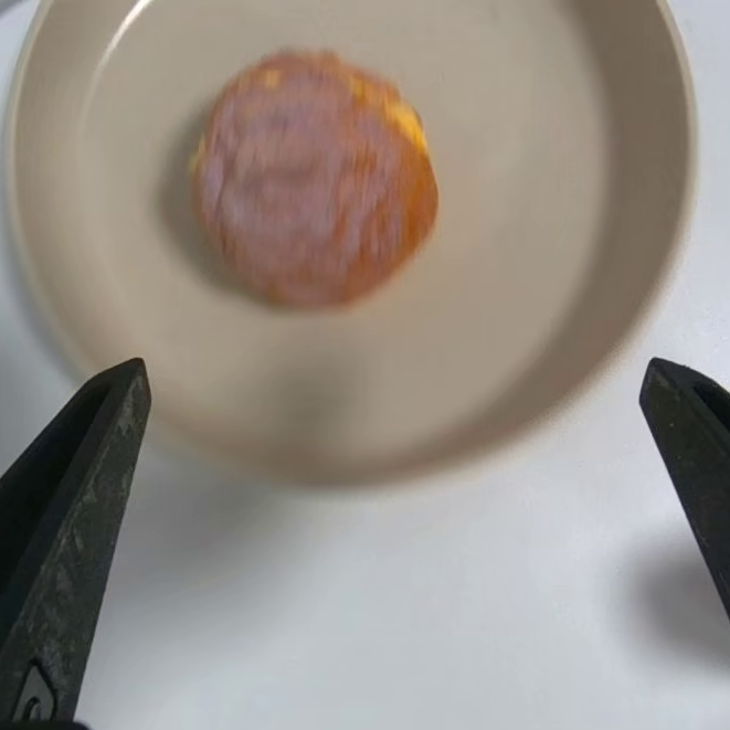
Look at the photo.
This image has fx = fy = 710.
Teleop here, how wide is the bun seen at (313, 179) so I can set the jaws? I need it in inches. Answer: approximately 2.9 in
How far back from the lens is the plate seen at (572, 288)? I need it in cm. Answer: approximately 24.0 cm
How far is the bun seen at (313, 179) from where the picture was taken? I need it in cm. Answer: approximately 21.1 cm
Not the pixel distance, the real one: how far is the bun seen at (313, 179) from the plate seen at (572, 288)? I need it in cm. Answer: approximately 9.6 cm
